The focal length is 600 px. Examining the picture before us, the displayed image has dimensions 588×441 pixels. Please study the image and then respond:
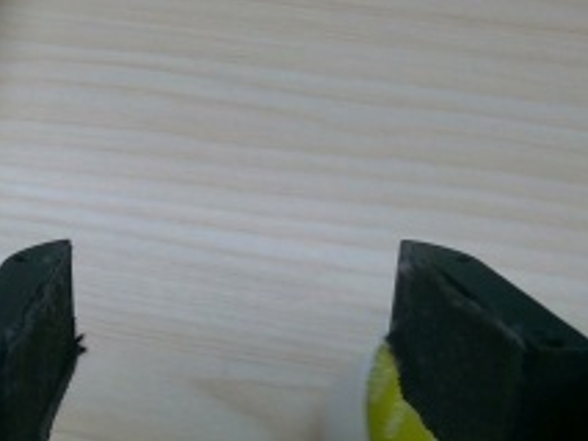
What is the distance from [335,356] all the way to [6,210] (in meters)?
0.115

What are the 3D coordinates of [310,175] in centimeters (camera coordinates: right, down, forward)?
(0.4, -1.5, 20.4)

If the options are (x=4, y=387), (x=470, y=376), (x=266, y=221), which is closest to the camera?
(x=4, y=387)

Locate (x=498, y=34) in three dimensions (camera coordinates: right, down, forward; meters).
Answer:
(0.074, -0.069, 0.244)

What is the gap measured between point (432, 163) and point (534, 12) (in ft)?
0.281

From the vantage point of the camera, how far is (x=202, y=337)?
172 mm

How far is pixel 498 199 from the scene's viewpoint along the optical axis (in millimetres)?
206

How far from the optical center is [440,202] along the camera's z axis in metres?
0.203

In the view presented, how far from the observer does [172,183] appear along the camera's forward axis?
0.197 meters

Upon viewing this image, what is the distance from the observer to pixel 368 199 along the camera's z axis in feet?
0.660

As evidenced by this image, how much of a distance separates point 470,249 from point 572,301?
3.1 cm

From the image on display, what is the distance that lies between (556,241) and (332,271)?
0.069 m

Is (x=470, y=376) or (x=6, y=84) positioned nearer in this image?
(x=470, y=376)

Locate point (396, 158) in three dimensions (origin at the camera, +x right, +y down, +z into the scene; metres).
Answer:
(0.033, -0.020, 0.211)

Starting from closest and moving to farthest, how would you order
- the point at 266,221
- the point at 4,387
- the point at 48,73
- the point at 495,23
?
the point at 4,387, the point at 266,221, the point at 48,73, the point at 495,23

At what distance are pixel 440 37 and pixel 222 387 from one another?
15.6cm

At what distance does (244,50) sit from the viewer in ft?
0.755

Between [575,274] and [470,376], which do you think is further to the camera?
[575,274]

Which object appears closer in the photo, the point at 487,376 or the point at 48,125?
the point at 487,376

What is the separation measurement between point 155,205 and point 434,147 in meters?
0.096

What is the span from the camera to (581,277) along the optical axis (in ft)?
0.641

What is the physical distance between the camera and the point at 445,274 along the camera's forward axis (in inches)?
3.39

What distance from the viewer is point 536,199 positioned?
208 millimetres
